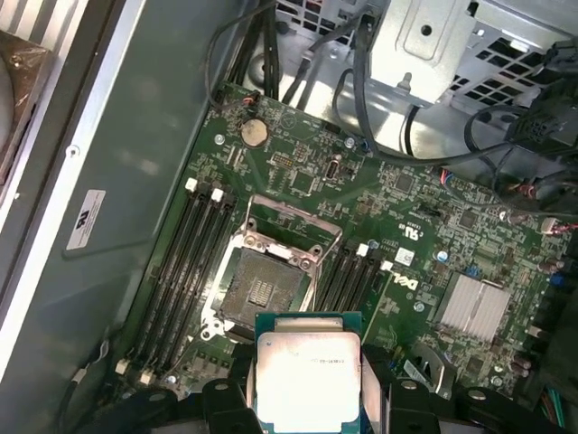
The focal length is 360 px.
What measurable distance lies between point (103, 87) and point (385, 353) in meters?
0.145

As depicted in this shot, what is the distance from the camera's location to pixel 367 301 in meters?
0.278

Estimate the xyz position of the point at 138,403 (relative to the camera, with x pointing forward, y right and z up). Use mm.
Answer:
(96, -41, -50)

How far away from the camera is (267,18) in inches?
10.91

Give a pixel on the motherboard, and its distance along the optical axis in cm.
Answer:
(406, 208), 28.2 cm

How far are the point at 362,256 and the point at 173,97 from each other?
0.557ft

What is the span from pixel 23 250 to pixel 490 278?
30.5 cm

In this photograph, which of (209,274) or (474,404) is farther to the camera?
(209,274)

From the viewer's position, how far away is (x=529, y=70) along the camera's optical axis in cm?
22.4

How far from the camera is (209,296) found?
281 mm

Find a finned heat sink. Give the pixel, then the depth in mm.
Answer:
[474, 303], 273 mm

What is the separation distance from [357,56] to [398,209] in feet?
0.408

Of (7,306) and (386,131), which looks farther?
(386,131)

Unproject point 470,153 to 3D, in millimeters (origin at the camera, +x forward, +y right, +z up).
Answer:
(266, 136, 51)

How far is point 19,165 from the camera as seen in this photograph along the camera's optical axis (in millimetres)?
299

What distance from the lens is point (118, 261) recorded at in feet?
0.749

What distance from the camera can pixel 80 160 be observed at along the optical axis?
0.130 m

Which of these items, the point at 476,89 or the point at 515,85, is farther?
the point at 476,89

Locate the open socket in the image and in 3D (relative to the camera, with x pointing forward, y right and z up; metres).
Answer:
(263, 289), at (0.280, -0.020, -0.054)

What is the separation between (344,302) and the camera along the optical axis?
280 mm

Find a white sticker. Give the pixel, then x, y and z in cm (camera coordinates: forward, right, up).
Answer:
(86,220), at (16.9, -9.7, 0.1)
